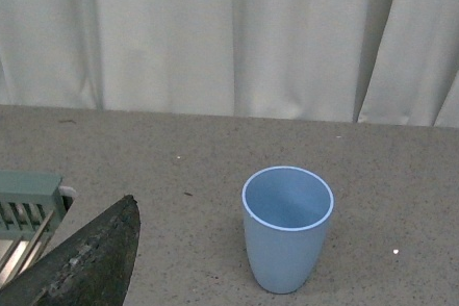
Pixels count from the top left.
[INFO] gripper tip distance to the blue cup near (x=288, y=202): 12.3 in
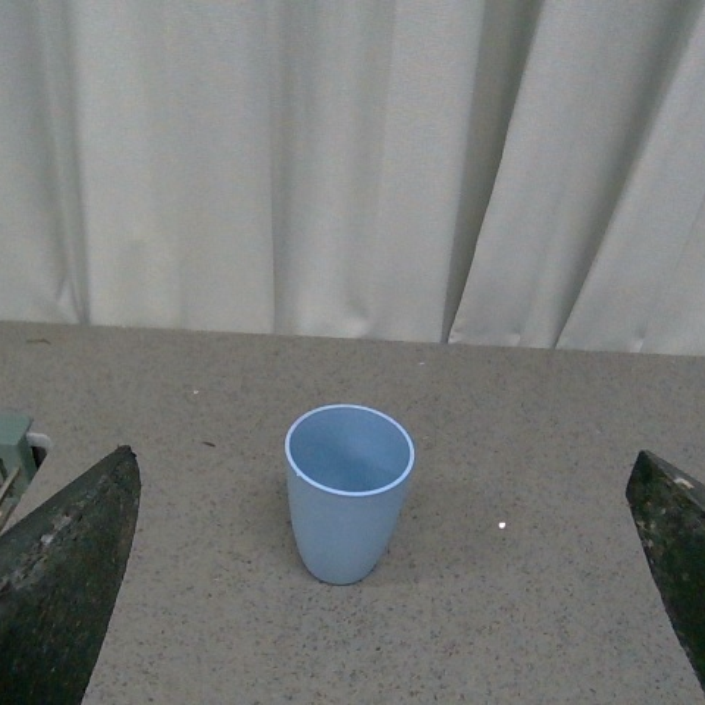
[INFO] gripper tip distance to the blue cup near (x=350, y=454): 12.3 in
